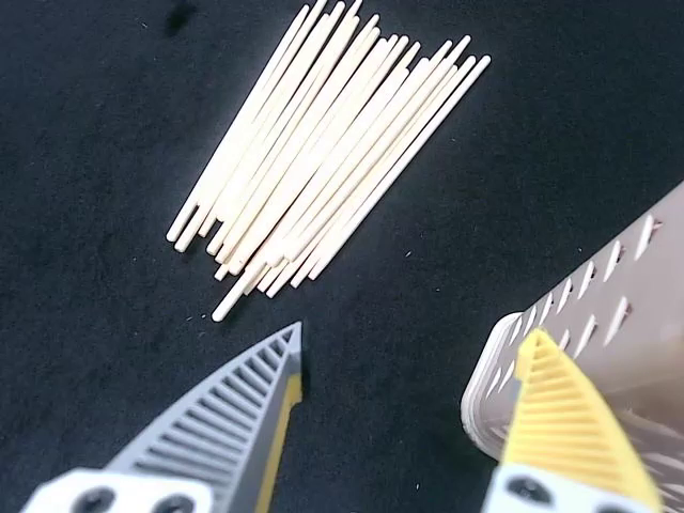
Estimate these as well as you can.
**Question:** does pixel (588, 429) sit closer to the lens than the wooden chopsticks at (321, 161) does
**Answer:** Yes

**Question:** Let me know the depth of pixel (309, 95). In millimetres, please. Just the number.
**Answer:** 299

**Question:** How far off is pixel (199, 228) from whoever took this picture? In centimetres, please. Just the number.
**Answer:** 28.0

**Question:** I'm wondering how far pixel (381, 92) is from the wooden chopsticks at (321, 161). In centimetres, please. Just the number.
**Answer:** 6.0

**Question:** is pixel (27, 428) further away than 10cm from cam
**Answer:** Yes

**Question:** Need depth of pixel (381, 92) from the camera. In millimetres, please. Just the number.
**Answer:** 298

